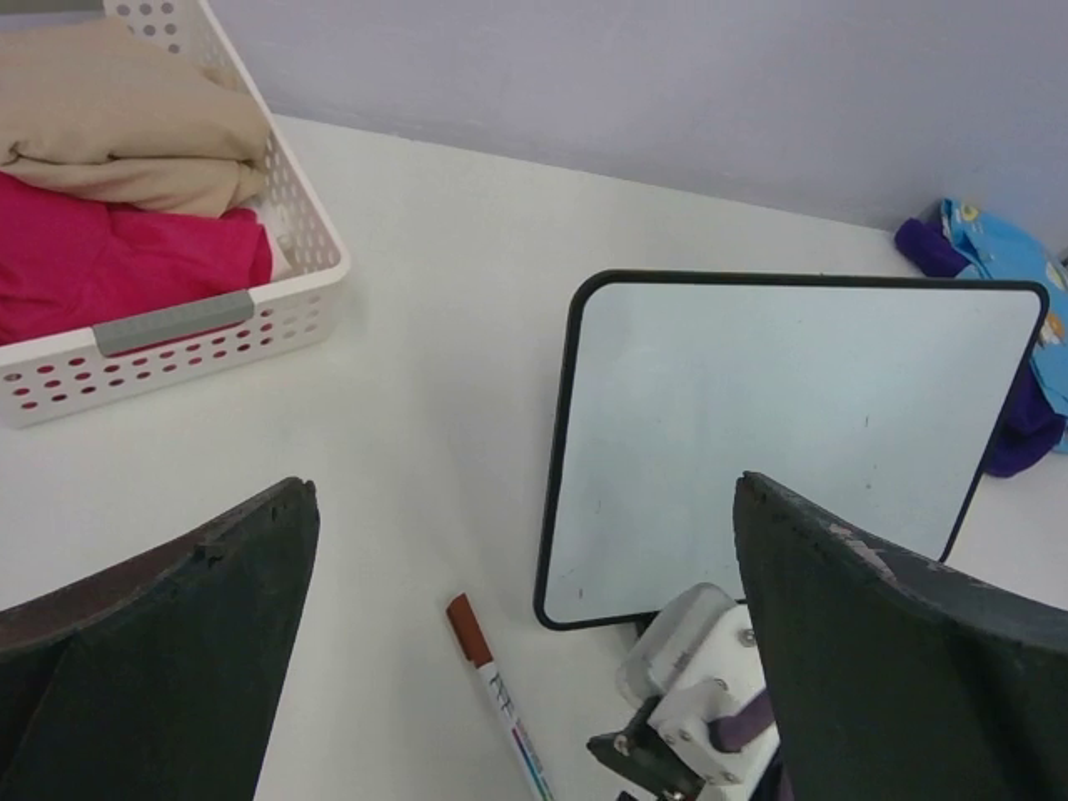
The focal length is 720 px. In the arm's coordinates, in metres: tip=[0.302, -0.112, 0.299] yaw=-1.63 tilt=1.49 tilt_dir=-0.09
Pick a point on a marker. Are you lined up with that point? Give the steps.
Marker: pixel (459, 609)
Where the gripper would land if lowered vertically: (380, 736)
Offset right in the picture ≈ 0.036 m
Offset up in the picture ≈ 0.067 m
Picture right, in the arm's axes = (cos(yaw), sin(yaw)) = (cos(-1.63), sin(-1.63)) = (-0.059, -0.998)
Picture up, in the arm's axes = (-sin(yaw), cos(yaw)) = (0.998, -0.059)
Move = offset right × picture right + offset up × picture up = 0.036 × (-0.059, -0.998) + 0.067 × (0.998, -0.059) = (0.065, -0.040) m
New position = tip + move = (0.302, -0.112) + (0.065, -0.040) = (0.367, -0.152) m
Distance to move = √(0.065² + (-0.040)²) = 0.076 m
Lined up (within 0.02 m)? 0.076 ≥ 0.02, so no
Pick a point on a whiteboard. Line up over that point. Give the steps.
Whiteboard: pixel (828, 382)
Where the gripper would land if lowered vertically: (380, 736)
Offset right in the picture ≈ 0.209 m
Offset up in the picture ≈ 0.161 m
Picture right, in the arm's axes = (cos(yaw), sin(yaw)) = (cos(-1.63), sin(-1.63)) = (-0.059, -0.998)
Picture up, in the arm's axes = (-sin(yaw), cos(yaw)) = (0.998, -0.059)
Move = offset right × picture right + offset up × picture up = 0.209 × (-0.059, -0.998) + 0.161 × (0.998, -0.059) = (0.148, -0.218) m
New position = tip + move = (0.302, -0.112) + (0.148, -0.218) = (0.450, -0.330) m
Distance to move = √(0.148² + (-0.218)²) = 0.263 m
Lined up to begin with (within 0.02 m)? 0.263 ≥ 0.02, so no
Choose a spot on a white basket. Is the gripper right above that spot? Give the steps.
White basket: pixel (50, 376)
Where the gripper would land if lowered vertically: (380, 736)
Offset right in the picture ≈ -0.196 m
Offset up in the picture ≈ 0.159 m
Picture right, in the arm's axes = (cos(yaw), sin(yaw)) = (cos(-1.63), sin(-1.63)) = (-0.059, -0.998)
Picture up, in the arm's axes = (-sin(yaw), cos(yaw)) = (0.998, -0.059)
Move = offset right × picture right + offset up × picture up = -0.196 × (-0.059, -0.998) + 0.159 × (0.998, -0.059) = (0.170, 0.186) m
New position = tip + move = (0.302, -0.112) + (0.170, 0.186) = (0.472, 0.074) m
Distance to move = √(0.170² + 0.186²) = 0.252 m
Lined up (within 0.02 m)? 0.252 ≥ 0.02, so no
